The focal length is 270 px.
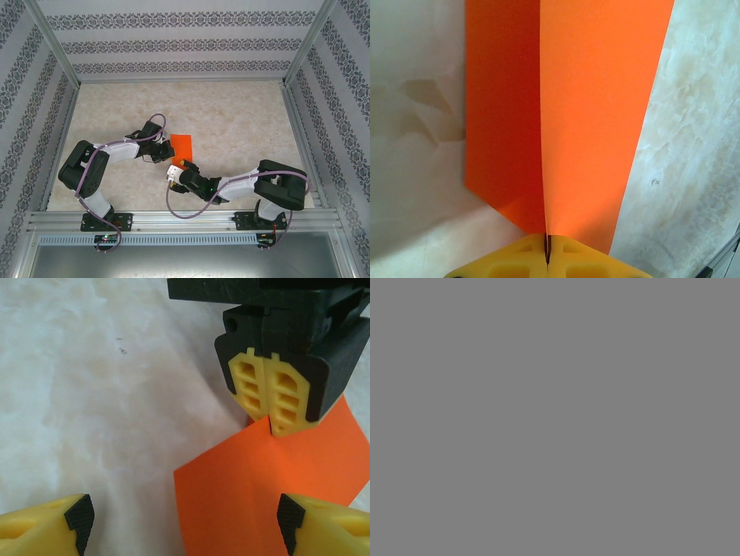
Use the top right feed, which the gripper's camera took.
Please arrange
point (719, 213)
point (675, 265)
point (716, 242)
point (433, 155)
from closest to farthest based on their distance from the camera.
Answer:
1. point (433, 155)
2. point (675, 265)
3. point (719, 213)
4. point (716, 242)

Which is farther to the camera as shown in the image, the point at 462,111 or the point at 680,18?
the point at 680,18

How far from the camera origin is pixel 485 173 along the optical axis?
8.9 cm

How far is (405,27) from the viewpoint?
7.0 cm

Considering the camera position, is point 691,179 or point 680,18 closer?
point 680,18

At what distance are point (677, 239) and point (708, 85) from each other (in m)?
0.174

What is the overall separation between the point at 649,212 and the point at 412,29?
0.673ft

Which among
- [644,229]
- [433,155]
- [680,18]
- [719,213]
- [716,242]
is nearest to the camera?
[433,155]

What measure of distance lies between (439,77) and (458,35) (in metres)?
0.014

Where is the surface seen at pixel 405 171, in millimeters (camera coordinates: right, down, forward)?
(-46, 10, 80)

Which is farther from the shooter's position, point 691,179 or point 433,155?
point 691,179

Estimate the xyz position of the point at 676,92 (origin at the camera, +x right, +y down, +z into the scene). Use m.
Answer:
(0.081, -0.031, 0.185)

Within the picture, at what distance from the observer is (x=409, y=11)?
7.0 centimetres

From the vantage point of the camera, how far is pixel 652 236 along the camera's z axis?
24.0 cm

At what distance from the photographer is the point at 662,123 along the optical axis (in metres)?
0.184

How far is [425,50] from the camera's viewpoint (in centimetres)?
7.5

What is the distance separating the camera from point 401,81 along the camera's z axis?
0.240 feet

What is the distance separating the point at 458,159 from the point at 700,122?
0.687 ft

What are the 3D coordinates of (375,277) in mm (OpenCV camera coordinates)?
(-59, 45, 83)

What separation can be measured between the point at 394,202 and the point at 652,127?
15.1 centimetres

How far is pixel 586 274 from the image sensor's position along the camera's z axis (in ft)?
0.231

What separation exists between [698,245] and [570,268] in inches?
14.87

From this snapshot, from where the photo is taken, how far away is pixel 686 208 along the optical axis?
28.1 centimetres
